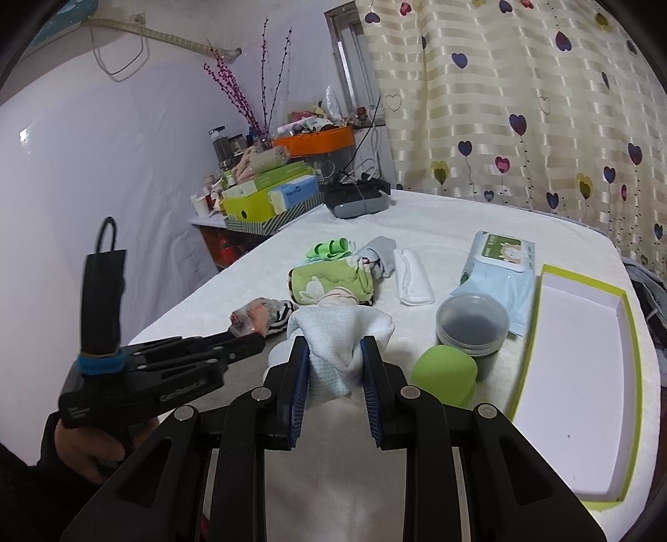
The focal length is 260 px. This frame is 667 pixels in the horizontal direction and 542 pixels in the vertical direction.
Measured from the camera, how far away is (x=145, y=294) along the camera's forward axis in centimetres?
98.8

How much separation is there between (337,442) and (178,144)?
1276 mm

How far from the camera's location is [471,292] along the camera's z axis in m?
0.22

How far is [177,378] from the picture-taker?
0.387 feet

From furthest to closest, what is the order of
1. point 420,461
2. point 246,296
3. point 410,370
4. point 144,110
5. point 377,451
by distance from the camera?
point 144,110 > point 246,296 > point 410,370 > point 377,451 > point 420,461

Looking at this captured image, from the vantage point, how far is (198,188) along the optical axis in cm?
106.8

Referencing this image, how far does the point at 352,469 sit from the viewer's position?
16.7 centimetres

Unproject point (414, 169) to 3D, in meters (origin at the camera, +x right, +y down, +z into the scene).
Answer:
(0.245, -0.323, 0.680)

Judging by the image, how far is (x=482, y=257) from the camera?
0.25 m

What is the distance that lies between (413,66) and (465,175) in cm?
35.5

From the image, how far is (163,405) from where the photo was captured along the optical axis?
10.9cm

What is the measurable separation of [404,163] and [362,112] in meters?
0.35

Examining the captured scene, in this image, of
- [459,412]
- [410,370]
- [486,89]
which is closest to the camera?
[459,412]

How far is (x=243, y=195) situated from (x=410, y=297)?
537 mm

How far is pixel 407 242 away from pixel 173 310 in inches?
17.73

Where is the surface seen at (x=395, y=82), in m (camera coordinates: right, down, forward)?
(0.175, -0.541, 0.536)

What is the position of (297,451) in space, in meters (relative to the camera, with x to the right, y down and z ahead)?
(-0.030, 0.151, 0.189)

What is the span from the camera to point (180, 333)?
361mm

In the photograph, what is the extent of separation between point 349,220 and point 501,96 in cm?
58.5

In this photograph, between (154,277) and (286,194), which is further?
(154,277)

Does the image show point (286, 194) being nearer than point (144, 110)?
Yes

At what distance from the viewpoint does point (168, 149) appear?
889 mm

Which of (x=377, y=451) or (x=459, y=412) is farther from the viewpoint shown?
(x=377, y=451)
